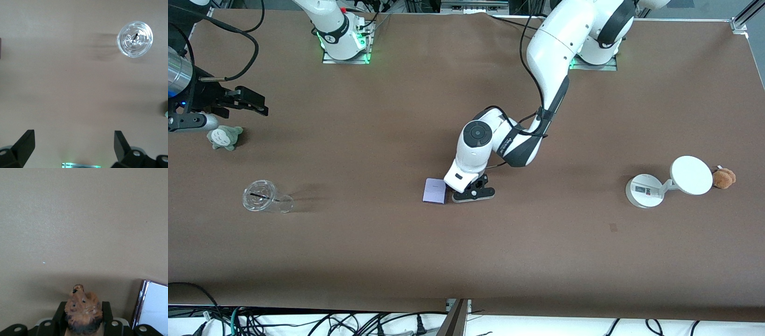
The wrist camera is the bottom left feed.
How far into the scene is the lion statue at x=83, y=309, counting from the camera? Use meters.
0.126 meters
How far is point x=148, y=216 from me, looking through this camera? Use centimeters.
19.9 centimeters
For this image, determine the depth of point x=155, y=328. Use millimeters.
190 millimeters
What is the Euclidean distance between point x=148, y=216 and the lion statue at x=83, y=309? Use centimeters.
14.2 centimeters
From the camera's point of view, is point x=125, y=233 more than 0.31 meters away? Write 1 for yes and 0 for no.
0
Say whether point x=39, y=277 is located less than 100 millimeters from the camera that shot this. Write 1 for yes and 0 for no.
0
